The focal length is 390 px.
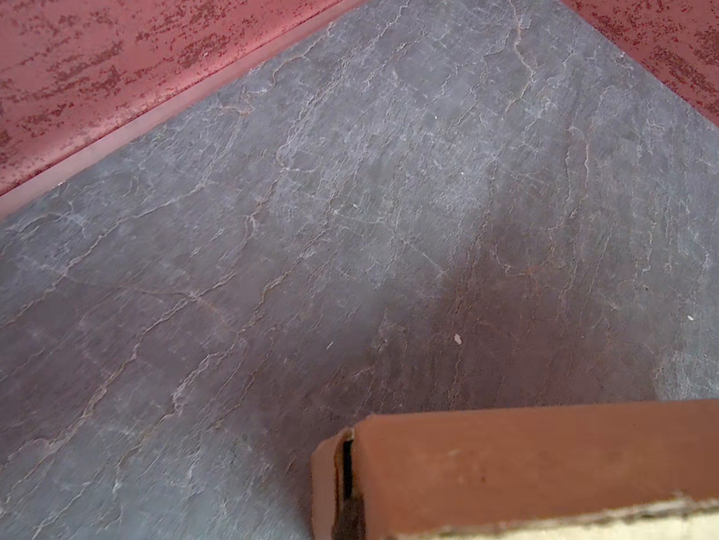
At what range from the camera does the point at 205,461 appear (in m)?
0.230

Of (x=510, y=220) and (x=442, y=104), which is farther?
(x=442, y=104)

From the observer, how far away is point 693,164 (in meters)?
0.441

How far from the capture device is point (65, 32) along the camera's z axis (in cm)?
25.7

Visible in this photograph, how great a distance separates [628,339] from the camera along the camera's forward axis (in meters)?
0.327

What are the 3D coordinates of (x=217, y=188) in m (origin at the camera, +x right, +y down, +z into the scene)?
(-0.109, -0.057, 0.307)

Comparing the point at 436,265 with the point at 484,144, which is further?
the point at 484,144

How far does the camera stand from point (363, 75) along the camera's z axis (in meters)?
0.390

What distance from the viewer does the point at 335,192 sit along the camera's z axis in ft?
1.076

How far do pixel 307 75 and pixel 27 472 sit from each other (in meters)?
0.344

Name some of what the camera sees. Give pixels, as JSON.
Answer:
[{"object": "box", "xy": [598, 461]}]

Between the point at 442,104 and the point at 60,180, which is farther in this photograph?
the point at 442,104

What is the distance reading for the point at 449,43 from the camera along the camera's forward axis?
43.7 cm

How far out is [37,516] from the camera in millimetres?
204

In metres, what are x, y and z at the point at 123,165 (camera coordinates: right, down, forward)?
(-0.175, -0.072, 0.300)

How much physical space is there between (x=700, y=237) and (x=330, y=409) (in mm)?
410

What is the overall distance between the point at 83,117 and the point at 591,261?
43.2cm

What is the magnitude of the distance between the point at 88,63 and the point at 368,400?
0.289m
